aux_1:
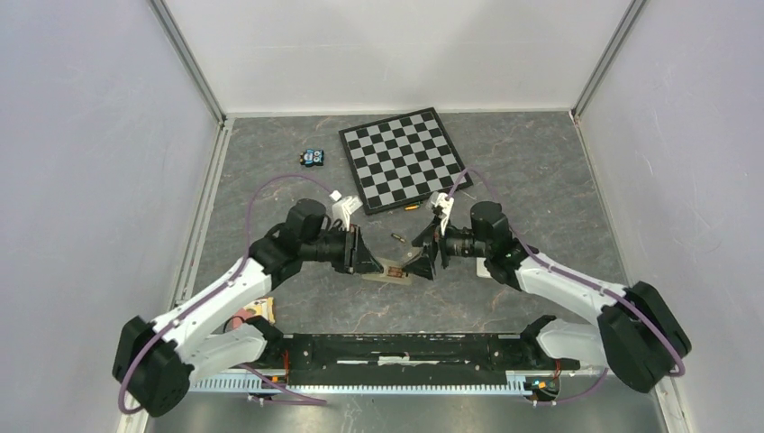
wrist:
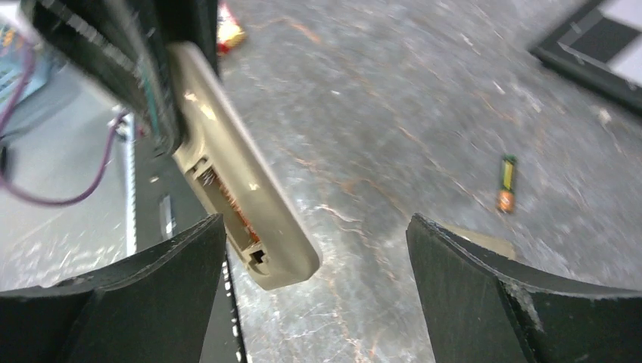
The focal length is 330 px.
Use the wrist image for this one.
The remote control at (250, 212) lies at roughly 15.6cm from the camera.
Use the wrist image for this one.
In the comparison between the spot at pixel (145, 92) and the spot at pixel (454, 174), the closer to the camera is the spot at pixel (145, 92).
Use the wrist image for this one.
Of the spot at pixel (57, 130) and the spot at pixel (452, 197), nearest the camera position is the spot at pixel (452, 197).
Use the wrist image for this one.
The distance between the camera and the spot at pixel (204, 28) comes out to 15.6cm.
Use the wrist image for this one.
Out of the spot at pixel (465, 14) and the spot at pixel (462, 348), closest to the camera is the spot at pixel (462, 348).
